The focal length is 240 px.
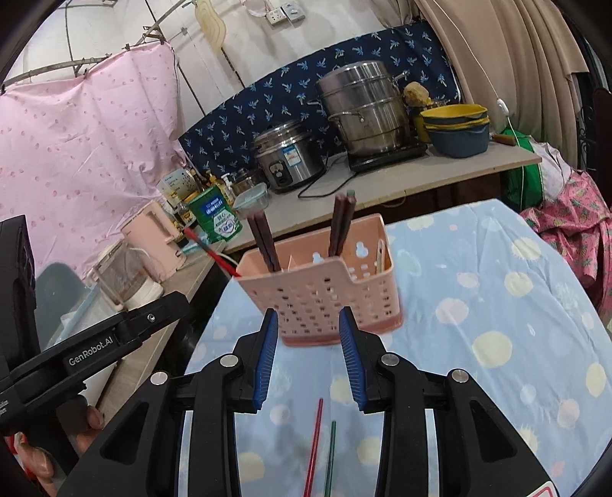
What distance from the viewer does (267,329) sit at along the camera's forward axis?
10.0 cm

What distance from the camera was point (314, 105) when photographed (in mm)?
928

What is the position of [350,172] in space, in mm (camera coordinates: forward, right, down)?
(814, 157, -308)

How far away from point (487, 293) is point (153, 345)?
62.8 cm

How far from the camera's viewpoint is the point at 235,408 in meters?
0.065

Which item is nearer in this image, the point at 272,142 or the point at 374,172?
the point at 374,172

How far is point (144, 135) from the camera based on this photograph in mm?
829

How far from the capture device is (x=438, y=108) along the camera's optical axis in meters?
0.611

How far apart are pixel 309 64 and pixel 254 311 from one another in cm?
102.8

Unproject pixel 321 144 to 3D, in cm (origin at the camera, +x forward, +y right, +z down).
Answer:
(106.8, 7.0, -54.8)

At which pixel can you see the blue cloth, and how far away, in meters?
[497, 306], 0.236 meters

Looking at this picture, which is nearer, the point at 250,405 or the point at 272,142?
the point at 250,405

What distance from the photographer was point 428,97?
2.141 ft

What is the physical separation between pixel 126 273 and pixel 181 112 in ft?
3.222

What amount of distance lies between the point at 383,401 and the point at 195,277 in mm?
625

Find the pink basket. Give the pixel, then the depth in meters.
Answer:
(325, 296), 0.267 meters

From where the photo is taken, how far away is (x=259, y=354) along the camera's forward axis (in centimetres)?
8.3

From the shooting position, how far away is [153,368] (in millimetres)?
378
